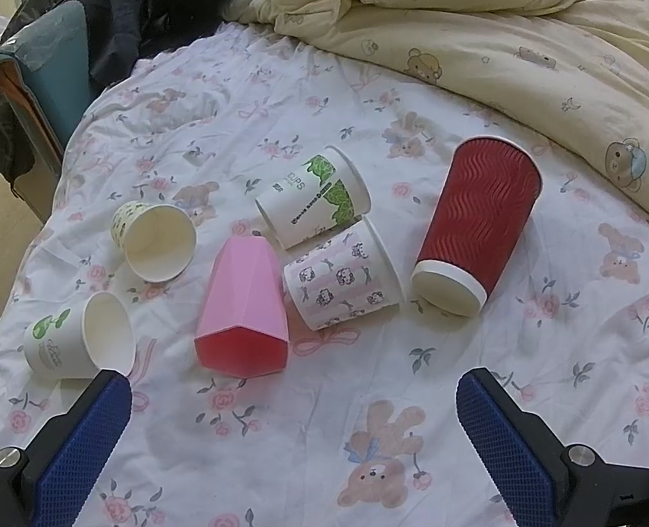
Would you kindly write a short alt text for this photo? Several cups lie scattered on a floral, teddy-bear-print bed sheet between the two jaws of a gripper.
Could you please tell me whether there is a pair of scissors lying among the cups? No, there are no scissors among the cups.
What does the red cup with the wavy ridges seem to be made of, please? It seems to be made of paper, with a rippled outer layer.
Which of these is closer to the viewer: the cream bear-print duvet located at x=599, y=44 or the red ribbed cup located at x=480, y=224? the red ribbed cup
